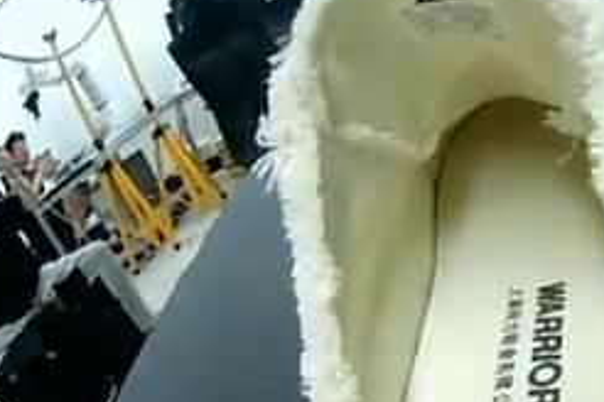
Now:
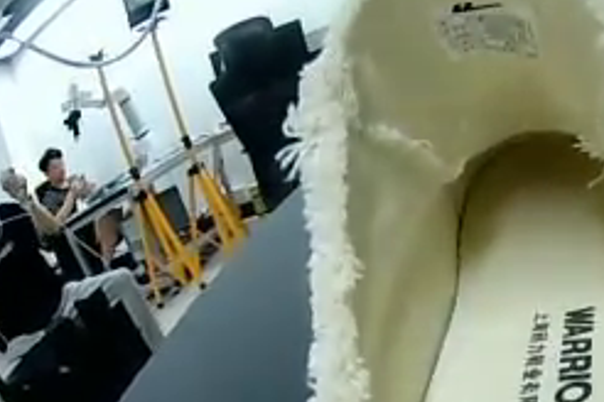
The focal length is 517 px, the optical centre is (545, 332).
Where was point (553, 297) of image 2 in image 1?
[526, 272]
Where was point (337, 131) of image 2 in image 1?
[309, 141]
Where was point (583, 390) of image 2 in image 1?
[553, 372]
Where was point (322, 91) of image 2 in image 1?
[292, 99]
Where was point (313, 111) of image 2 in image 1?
[283, 121]
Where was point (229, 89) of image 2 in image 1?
[187, 48]
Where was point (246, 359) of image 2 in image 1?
[236, 337]
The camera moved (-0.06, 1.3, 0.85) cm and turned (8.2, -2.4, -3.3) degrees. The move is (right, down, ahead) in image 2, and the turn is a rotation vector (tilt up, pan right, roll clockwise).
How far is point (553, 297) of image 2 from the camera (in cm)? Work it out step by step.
In image 1: (526, 272)
Lens distortion: small
Corrected for the turn = (526, 272) rotated by (-8.2, 2.4, 3.3) degrees = (549, 346)
Disparity in y = 346 − 297 = 49 px
Pixels from centre = 346 − 332 = 14 px
Depth = (focal length × move down − pixels from centre × move ahead) ÷ disparity = (517 × 1.3 − 14 × 0.85) ÷ 49 = (672.1 − 11.9) ÷ 49 = 660.2 ÷ 49 = 13.5 cm
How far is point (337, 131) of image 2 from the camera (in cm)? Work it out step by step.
In image 1: (309, 141)
Lens distortion: too large to triangulate
Estimated depth ≈ 9.9 cm
